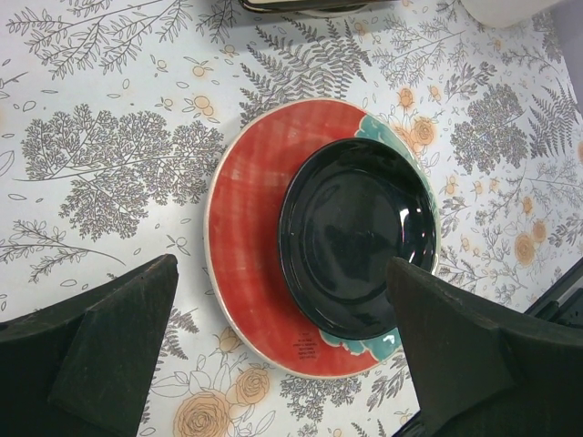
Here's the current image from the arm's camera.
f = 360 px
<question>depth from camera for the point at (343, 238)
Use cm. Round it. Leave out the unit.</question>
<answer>27</answer>
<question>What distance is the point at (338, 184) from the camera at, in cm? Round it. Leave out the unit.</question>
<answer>27</answer>
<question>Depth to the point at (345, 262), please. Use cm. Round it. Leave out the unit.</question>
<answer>27</answer>
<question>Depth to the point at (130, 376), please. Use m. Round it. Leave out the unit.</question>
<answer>0.11</answer>
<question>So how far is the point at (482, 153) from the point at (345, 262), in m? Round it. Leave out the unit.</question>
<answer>0.25</answer>
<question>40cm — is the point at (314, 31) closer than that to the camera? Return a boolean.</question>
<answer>true</answer>
